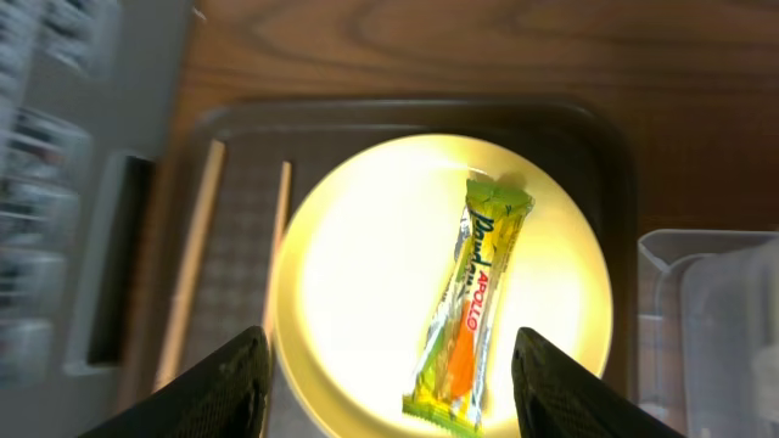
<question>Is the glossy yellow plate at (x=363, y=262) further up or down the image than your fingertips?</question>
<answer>up</answer>
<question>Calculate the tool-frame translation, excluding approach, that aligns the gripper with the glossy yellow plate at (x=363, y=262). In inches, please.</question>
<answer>0.6 in left, 2.2 in down</answer>
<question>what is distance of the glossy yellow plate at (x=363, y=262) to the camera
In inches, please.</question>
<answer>~9.6 in</answer>
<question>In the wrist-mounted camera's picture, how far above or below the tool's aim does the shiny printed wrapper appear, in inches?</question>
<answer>4.0 in down</answer>
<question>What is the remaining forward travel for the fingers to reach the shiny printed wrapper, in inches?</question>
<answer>~3.2 in</answer>
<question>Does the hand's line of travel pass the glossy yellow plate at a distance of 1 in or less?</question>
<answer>no</answer>
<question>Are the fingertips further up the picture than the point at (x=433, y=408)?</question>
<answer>yes</answer>
